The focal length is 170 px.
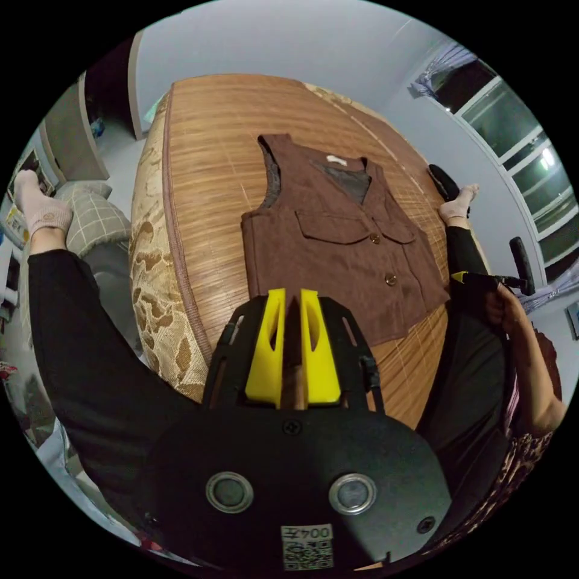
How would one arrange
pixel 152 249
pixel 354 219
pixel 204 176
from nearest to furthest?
1. pixel 152 249
2. pixel 204 176
3. pixel 354 219

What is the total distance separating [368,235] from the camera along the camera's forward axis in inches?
10.86

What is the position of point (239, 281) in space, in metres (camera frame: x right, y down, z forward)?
(-0.061, -0.016, 0.193)

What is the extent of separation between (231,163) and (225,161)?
13 millimetres

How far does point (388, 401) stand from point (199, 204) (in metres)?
0.418

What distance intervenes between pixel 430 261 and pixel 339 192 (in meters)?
0.293

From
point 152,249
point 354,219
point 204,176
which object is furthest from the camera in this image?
point 354,219

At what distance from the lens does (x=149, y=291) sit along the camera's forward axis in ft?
0.545

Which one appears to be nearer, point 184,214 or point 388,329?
point 184,214

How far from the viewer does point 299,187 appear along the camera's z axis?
25.6 cm

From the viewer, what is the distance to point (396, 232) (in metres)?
0.313

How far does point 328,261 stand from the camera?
23.2cm

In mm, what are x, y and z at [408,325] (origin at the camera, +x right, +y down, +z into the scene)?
(212, 55, 264)

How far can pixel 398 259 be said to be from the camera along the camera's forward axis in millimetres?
295

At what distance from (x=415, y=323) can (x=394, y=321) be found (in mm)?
80

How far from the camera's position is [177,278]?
0.170 metres

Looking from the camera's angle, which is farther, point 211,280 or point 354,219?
point 354,219

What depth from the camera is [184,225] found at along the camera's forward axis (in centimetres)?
18.5

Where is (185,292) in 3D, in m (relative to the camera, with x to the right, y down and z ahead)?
(-0.120, -0.003, 0.170)

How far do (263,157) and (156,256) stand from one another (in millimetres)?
262

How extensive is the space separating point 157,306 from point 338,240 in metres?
0.262

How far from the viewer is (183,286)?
6.70 inches

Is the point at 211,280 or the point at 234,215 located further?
the point at 234,215
